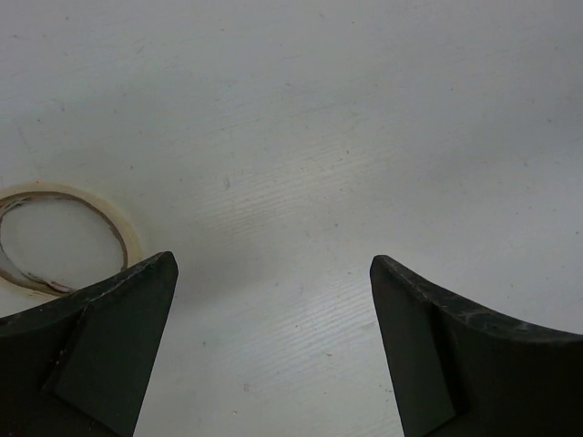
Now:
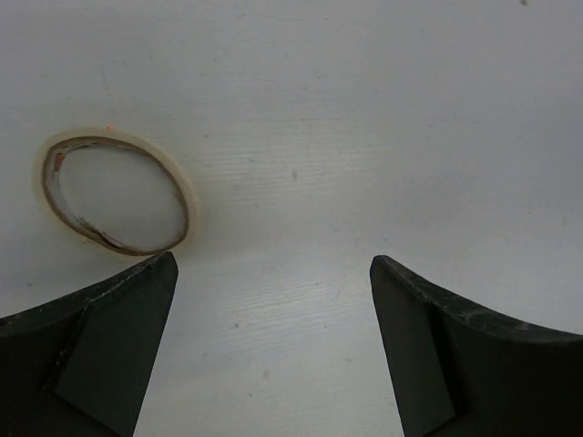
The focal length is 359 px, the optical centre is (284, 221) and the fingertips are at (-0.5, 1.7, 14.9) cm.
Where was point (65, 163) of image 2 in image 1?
[4, 224]
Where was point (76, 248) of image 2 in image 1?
[27, 300]
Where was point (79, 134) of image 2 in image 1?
[8, 193]
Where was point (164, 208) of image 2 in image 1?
[104, 245]
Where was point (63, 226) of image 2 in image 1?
[7, 283]
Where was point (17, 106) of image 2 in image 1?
out of view
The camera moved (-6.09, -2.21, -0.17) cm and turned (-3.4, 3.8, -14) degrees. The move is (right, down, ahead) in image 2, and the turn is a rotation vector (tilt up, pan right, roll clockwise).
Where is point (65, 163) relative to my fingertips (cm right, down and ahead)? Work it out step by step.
Same point in image 1: (4, 224)
Lens distortion: small
Without the rotation = (4, 224) rotated by (3.4, -3.8, 14) degrees = (-28, 127)
Parallax in x = -28 − 65 = -93 px
Pixels from centre = -28 − 284 = -312 px
Depth = (focal length × move right − pixels from centre × move ahead) ÷ parallax = (359 × (-6.09) − (-312) × (-0.17)) ÷ (-93) = (-2186.31 − 53.04) ÷ (-93) = -2239.35 ÷ (-93) = 24.1 cm
Right of the camera ≈ -14.9 cm
Down from the camera ≈ -4.0 cm
From the fingertips = (right, down, depth) − fingertips = (-14.9, -4.0, 24.1) − (-0.5, 1.7, 14.9) = (-14.4, -5.7, 9.2) cm
Would closing now pinch that exact spot? no
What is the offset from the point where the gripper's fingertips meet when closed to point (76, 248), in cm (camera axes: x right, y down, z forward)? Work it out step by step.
Same point in image 1: (27, 300)
Lens distortion: small
Without the rotation = (27, 300) rotated by (3.4, -3.8, 14) degrees = (-19, 212)
Parallax in x = -19 − 76 = -95 px
Pixels from centre = -19 − 284 = -303 px
Depth = (focal length × move right − pixels from centre × move ahead) ÷ parallax = (359 × (-6.09) − (-303) × (-0.17)) ÷ (-95) = (-2186.31 − 51.51) ÷ (-95) = -2237.82 ÷ (-95) = 23.6 cm
Right of the camera = (x − centre x) × depth ÷ focal length = (76 − 284) × 23.6 ÷ 359 = -13.7 cm
Down from the camera = (y − centre y) × depth ÷ focal length = (248 − 221) × 23.6 ÷ 359 = 1.8 cm
From the fingertips = (right, down, depth) − fingertips = (-13.7, 1.8, 23.6) − (-0.5, 1.7, 14.9) = (-13.2, 0.1, 8.7) cm
Would closing now pinch that exact spot? no
